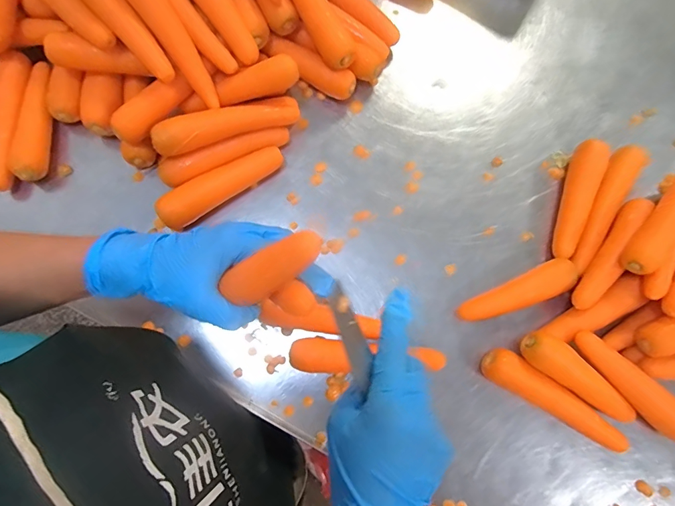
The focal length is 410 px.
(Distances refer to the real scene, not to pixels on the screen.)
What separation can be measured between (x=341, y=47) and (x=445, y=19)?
0.23 meters

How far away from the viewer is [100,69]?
0.53 meters

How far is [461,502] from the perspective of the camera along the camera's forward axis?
483 mm

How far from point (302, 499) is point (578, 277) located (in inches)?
17.03

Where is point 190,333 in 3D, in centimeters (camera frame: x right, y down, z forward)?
(-18.6, 10.2, 51.5)

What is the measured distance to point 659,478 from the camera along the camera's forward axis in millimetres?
492

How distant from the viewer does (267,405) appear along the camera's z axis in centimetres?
50.1

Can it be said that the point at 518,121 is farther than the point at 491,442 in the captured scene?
Yes

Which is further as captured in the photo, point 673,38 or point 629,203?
point 673,38

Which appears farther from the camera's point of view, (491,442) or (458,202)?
(458,202)

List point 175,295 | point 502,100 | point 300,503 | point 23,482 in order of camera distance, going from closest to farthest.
point 23,482, point 175,295, point 300,503, point 502,100

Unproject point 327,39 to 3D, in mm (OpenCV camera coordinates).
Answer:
(-12, -272, 517)

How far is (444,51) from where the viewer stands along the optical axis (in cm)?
62.8

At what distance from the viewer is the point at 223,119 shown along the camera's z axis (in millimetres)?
505

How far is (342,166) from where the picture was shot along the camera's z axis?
57.2 centimetres

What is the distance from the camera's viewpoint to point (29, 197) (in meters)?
0.56

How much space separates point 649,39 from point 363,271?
1.874 feet

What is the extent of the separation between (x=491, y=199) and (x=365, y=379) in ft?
1.26

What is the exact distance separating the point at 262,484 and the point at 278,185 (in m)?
0.36

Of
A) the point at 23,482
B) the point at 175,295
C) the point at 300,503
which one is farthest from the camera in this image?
the point at 300,503

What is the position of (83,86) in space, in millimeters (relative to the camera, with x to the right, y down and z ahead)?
(-335, -220, 537)

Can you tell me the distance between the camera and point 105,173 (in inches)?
22.09

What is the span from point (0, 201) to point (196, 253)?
423 mm
